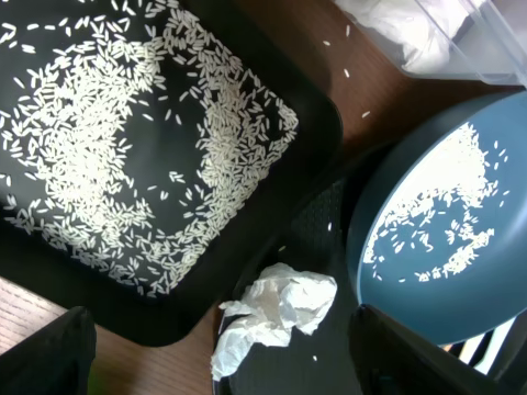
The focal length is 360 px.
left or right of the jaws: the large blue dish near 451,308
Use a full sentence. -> To grasp the large blue dish near 451,308, the jaws have to slide right.
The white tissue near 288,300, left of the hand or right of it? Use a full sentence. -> The side of the gripper that the white tissue near 288,300 is on is the right.
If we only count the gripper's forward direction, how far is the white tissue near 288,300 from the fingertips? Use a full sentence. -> The forward offset of the white tissue near 288,300 from the gripper's fingertips along the approach axis is 11.5 centimetres.
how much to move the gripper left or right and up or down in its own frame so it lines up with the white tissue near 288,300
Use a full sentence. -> The in-plane displacement from the gripper axis to the white tissue near 288,300 amounts to 4.4 centimetres to the right and 9.4 centimetres down.
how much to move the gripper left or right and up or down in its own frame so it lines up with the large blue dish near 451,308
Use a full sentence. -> To center the large blue dish near 451,308 on the tool axis, the gripper moves 19.5 centimetres to the right and 14.4 centimetres down.
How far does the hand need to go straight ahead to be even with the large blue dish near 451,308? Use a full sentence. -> To be level with the large blue dish near 451,308, the gripper must still advance 15.9 centimetres.
